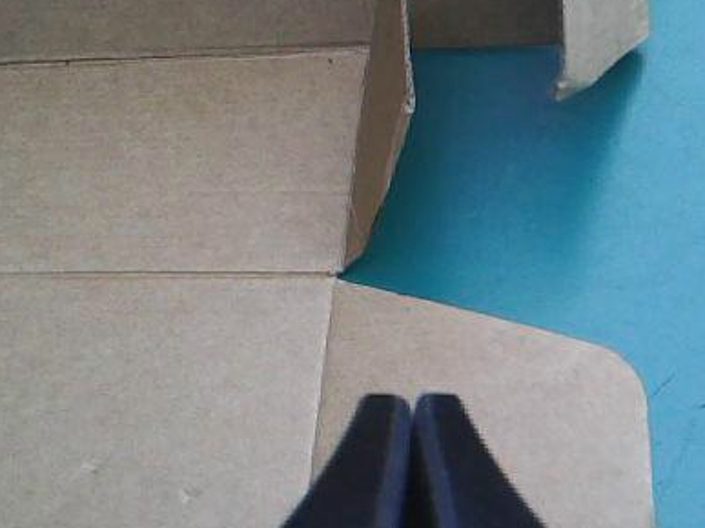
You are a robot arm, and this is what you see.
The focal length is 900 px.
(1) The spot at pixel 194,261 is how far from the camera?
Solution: About 0.316 m
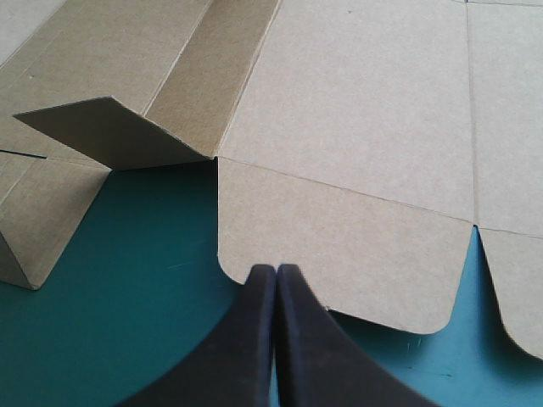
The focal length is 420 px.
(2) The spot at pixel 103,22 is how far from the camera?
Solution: About 0.456 m
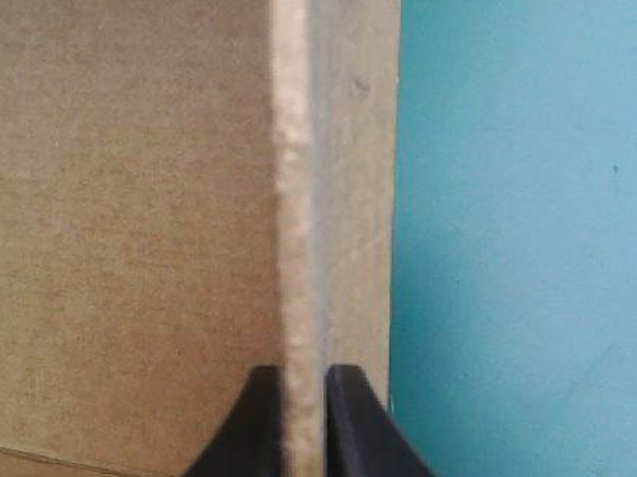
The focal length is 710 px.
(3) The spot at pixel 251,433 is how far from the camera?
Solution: About 0.094 m
